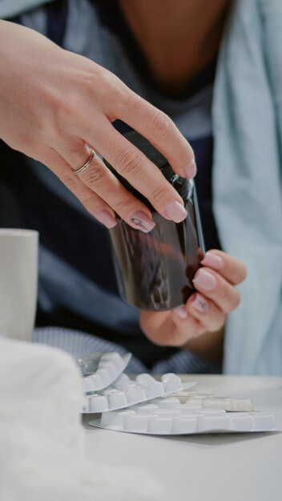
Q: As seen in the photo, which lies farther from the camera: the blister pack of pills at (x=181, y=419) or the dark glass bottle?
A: That's the dark glass bottle.
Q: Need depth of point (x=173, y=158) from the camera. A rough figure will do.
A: Depth: 62 centimeters.
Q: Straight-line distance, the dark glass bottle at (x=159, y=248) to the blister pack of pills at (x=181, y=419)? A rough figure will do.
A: Somewhere around 15 centimeters.
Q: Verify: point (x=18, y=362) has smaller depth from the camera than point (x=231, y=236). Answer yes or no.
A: yes
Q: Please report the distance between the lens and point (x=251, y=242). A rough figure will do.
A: 95 centimeters, roughly.
